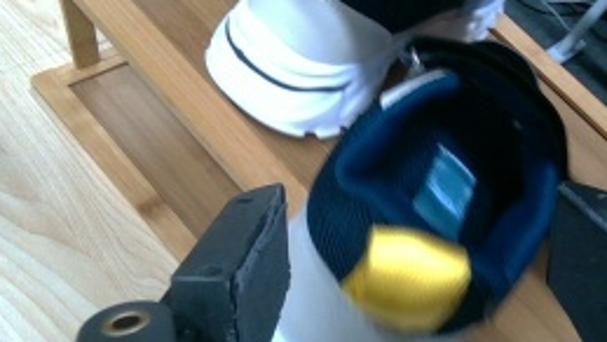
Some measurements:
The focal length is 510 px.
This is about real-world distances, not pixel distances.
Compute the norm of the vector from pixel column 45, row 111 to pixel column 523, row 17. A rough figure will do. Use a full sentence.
The estimated distance from pixel column 523, row 17 to pixel column 45, row 111 is 206 cm.
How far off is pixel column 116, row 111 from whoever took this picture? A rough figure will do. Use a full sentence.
The camera sees pixel column 116, row 111 at a depth of 46 cm.
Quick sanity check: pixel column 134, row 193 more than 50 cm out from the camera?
nope
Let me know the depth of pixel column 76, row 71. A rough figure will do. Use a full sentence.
Pixel column 76, row 71 sits 46 cm from the camera.
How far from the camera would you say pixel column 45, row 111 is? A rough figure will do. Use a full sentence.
In camera coordinates, pixel column 45, row 111 has a depth of 45 cm.
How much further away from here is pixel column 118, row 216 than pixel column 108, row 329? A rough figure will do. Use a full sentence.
Compared with pixel column 108, row 329, pixel column 118, row 216 is farther from the lens by 35 cm.
